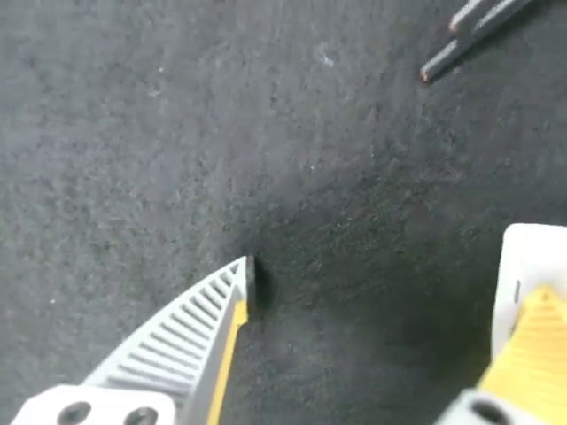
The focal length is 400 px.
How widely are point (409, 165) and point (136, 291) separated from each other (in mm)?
91

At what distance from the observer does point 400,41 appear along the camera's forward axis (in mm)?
116

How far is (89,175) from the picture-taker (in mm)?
115

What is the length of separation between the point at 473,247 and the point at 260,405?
8.6 centimetres

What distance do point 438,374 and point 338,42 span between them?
0.11 metres

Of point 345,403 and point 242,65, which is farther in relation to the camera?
point 345,403

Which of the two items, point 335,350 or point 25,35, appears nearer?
point 25,35

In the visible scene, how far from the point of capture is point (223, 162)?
0.12 meters

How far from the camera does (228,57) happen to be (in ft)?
0.37

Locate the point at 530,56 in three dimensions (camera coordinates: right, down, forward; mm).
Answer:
(76, -45, 120)

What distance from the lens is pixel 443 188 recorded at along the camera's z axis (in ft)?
0.41

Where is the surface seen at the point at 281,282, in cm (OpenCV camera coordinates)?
(0.2, 2.3, 12.6)

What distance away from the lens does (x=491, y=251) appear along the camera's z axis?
0.13 m

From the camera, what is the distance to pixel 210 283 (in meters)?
0.11

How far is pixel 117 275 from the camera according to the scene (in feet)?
0.40

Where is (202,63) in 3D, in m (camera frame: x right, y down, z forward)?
(-0.020, -0.040, 0.112)

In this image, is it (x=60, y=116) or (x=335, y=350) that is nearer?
(x=60, y=116)

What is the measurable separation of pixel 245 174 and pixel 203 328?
0.152ft

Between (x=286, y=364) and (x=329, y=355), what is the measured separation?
1.4cm

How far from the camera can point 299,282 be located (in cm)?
12.7

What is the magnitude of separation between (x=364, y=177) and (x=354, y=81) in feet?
0.09
